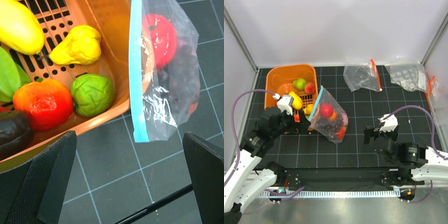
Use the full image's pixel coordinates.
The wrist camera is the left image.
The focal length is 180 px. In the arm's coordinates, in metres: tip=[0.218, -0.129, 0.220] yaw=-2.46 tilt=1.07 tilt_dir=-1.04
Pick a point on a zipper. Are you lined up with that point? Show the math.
Zipper: pixel (136, 70)
Going straight down, the gripper lands at: (102, 140)
Gap right in the picture ≈ 0.016 m
Gap up in the picture ≈ 0.071 m
Picture right, in the arm's axes = (cos(yaw), sin(yaw)) = (cos(-2.46), sin(-2.46)) = (-0.777, -0.630)
Picture up, in the arm's axes = (-sin(yaw), cos(yaw)) = (0.630, -0.777)
Move = gap right * picture right + gap up * picture up = 0.016 * (-0.777, -0.630) + 0.071 * (0.630, -0.777) = (0.032, -0.065) m
New position = tip + move = (0.218, -0.129) + (0.032, -0.065) = (0.250, -0.194) m
Length of the move = sqrt(0.032^2 + (-0.065)^2) = 0.072 m
Lined up (within 0.02 m)? 0.072 >= 0.02, so no
